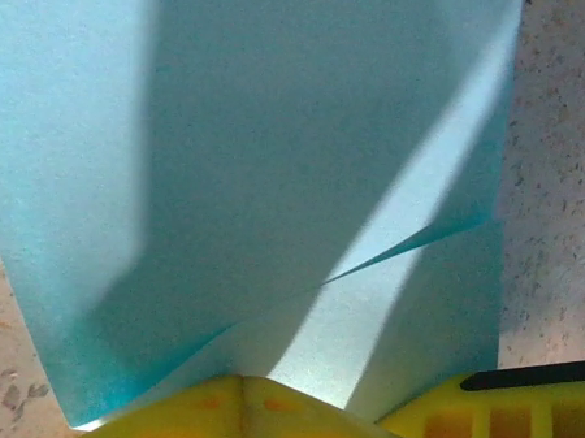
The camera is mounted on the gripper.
How far apart are the fingertips and the light-blue paper at (212, 109)? No need to be exact.
5 cm
